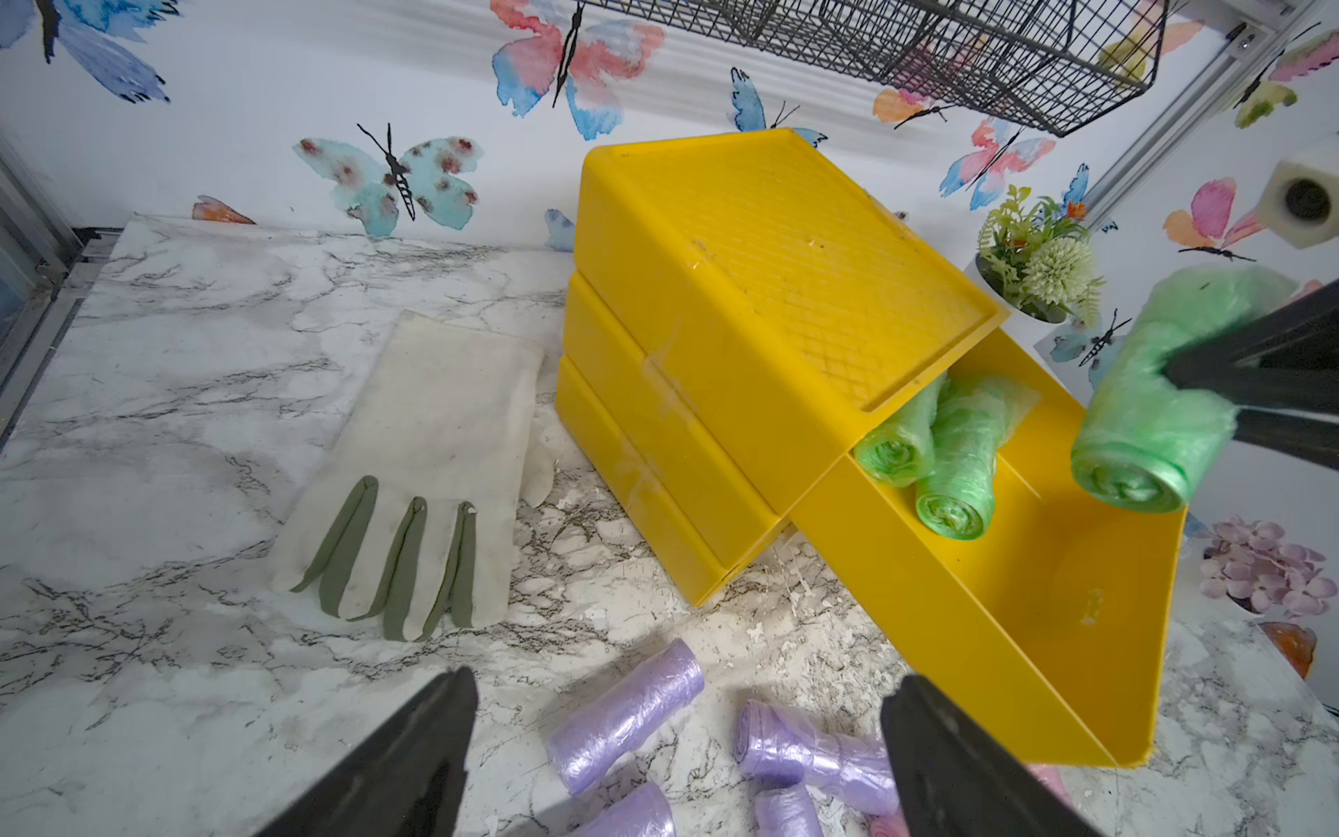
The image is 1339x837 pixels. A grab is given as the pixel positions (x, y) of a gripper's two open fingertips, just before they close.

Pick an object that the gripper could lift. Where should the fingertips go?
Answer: [[603, 672], [649, 762]]

